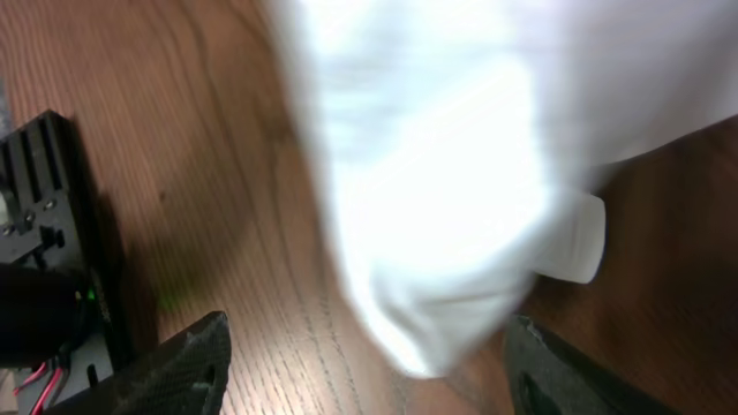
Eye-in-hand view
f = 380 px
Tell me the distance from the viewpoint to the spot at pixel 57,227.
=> 29.2 centimetres, roughly.
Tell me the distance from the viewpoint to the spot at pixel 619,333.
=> 21.4 centimetres, roughly.
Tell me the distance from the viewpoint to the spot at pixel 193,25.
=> 37.7 centimetres, roughly.
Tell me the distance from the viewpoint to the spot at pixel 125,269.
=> 29.6 centimetres, roughly.
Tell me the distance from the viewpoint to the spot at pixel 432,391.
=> 22.4 centimetres, roughly.
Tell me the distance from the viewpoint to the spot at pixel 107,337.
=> 24.8 centimetres, roughly.
